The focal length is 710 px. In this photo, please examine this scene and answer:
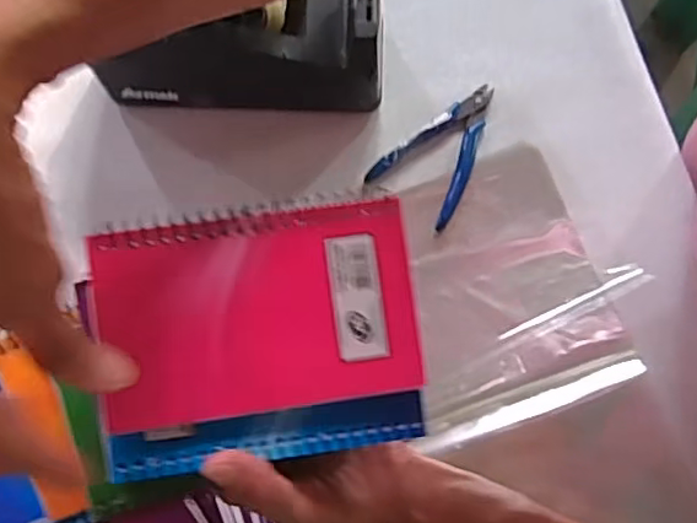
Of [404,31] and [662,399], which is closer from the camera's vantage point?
[662,399]

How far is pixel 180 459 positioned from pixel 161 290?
0.225 feet

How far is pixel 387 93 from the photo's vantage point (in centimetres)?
54.3

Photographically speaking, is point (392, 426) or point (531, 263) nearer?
point (392, 426)

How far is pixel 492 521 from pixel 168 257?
184 millimetres

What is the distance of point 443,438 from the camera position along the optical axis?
0.482m

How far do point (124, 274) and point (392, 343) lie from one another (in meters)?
0.113

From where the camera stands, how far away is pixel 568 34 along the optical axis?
55.8 cm

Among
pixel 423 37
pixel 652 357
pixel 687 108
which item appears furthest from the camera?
pixel 687 108

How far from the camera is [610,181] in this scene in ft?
1.741

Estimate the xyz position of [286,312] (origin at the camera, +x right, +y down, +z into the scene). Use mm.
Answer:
(-26, 21, 292)

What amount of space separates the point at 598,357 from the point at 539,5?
280mm

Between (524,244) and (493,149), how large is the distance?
0.252 feet

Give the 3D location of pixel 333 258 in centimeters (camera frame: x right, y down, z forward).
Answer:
(-0.6, -0.1, 29.2)

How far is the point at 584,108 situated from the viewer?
54.2 cm

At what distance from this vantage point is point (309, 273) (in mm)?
292

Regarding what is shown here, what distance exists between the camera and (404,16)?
1.840ft

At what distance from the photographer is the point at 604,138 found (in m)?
0.538

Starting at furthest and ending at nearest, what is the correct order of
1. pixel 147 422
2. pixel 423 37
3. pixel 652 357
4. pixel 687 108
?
pixel 687 108, pixel 423 37, pixel 652 357, pixel 147 422

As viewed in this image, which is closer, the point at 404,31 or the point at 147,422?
the point at 147,422

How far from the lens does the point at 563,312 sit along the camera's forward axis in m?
0.500

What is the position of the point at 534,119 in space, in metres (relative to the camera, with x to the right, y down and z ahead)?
(0.141, -0.107, 0.539)

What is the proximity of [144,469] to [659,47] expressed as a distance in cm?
151.2
